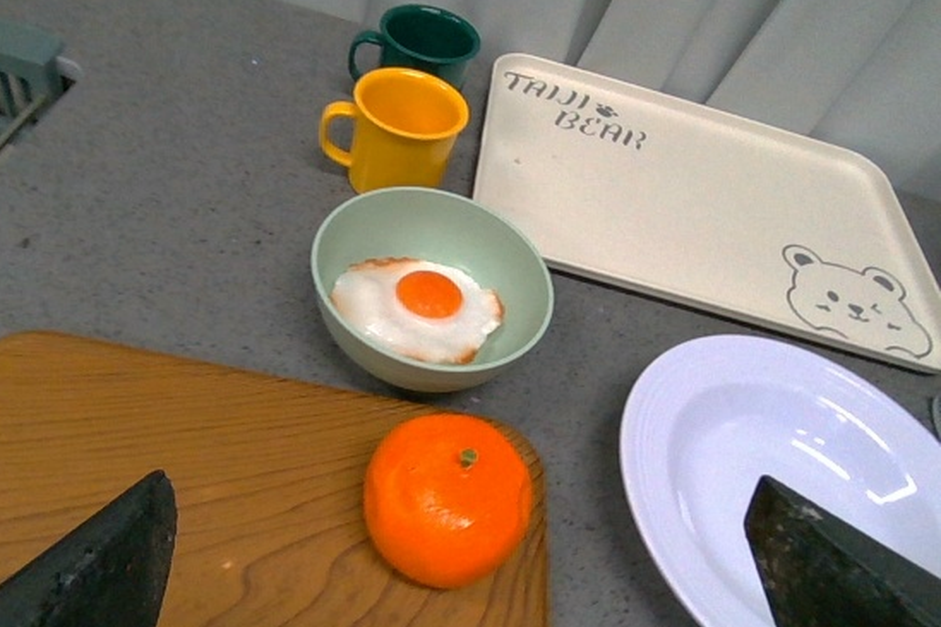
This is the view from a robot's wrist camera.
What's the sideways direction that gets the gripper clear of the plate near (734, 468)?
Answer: left
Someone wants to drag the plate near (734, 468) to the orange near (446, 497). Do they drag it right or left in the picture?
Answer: left
